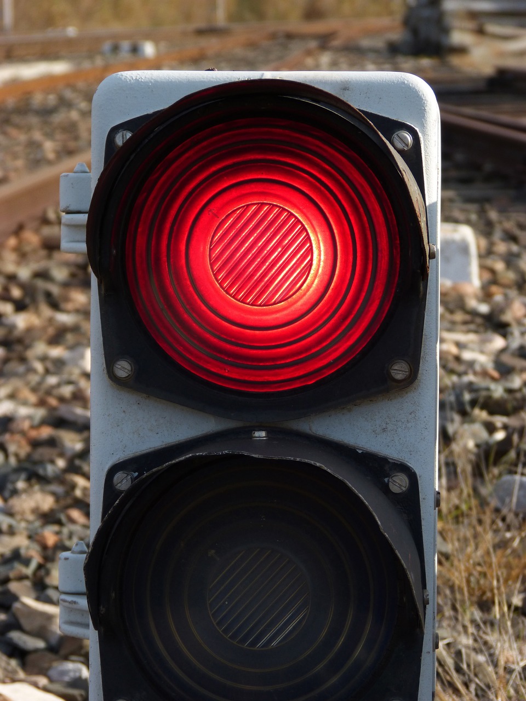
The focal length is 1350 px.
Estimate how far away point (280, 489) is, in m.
0.775
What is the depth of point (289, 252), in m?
0.777
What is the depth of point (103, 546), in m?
0.765
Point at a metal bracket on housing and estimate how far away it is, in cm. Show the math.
Position in the image: (73, 593)
Opposite edges: (74, 637), (75, 543)
Apparent span = sqrt((75 - 74)**2 + (637 - 543)**2) = 94 px
Actual span ~ 6.0 cm
Distance = focal length * actual span / apparent span = 1350 * 6.0 / 94 = 86.2 cm
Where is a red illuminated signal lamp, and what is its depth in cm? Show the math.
Position in the image: (258, 254)
Opposite edges: (107, 150), (418, 357)
Apparent span = sqrt((418 - 107)**2 + (357 - 150)**2) = 374 px
Actual span ~ 21.5 cm
Distance = focal length * actual span / apparent span = 1350 * 21.5 / 374 = 77.6 cm
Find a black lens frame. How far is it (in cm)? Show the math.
Position in the image: (123, 307)
Opposite edges: (90, 212), (423, 296)
Apparent span = sqrt((423 - 90)**2 + (296 - 212)**2) = 343 px
Actual span ~ 19.5 cm
Distance = focal length * actual span / apparent span = 1350 * 19.5 / 343 = 76.7 cm
